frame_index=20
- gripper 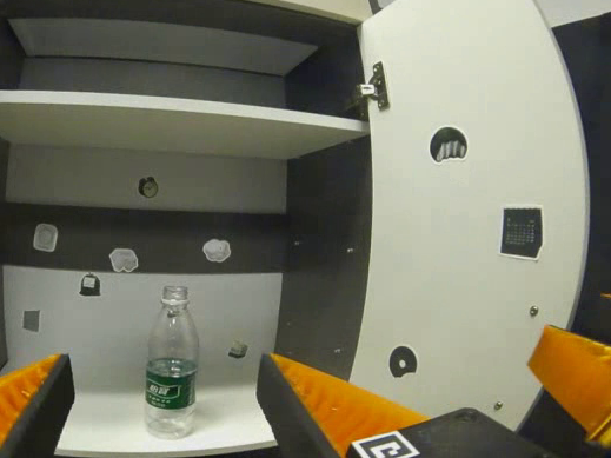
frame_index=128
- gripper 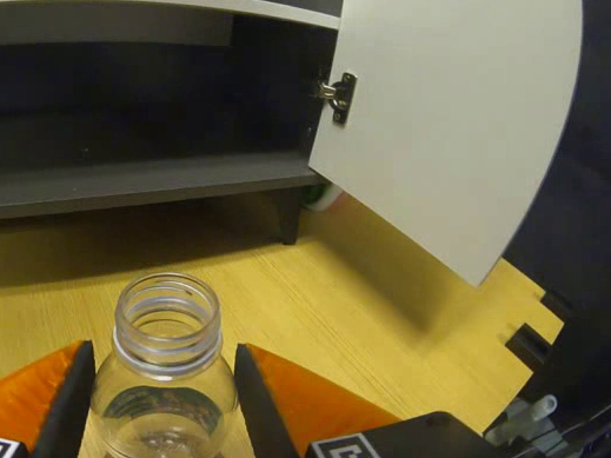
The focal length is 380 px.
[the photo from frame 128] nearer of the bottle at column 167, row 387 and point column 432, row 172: the bottle at column 167, row 387
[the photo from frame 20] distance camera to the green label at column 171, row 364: 38.9cm
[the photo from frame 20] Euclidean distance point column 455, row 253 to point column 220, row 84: 49.2cm
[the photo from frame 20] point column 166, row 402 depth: 38.0cm
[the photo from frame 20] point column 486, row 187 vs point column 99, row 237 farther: point column 99, row 237
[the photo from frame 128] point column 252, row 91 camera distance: 48.5cm
